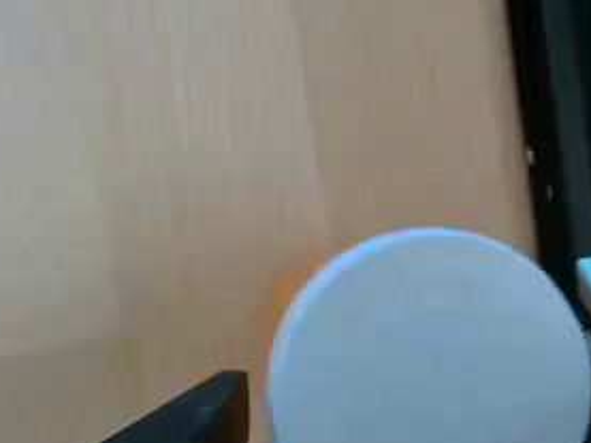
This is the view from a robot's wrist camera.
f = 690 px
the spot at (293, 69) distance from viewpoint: 154 mm.
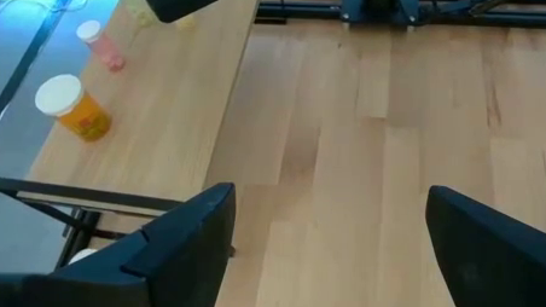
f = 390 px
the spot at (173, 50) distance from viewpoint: 493 mm.
